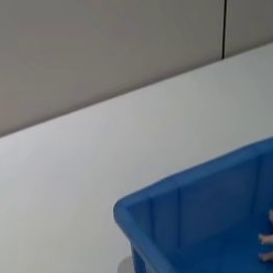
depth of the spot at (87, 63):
52.6 cm
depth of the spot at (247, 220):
34.7 cm
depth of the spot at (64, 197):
38.8 cm
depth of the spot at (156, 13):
55.1 cm
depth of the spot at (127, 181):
40.6 cm
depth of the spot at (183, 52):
60.4 cm
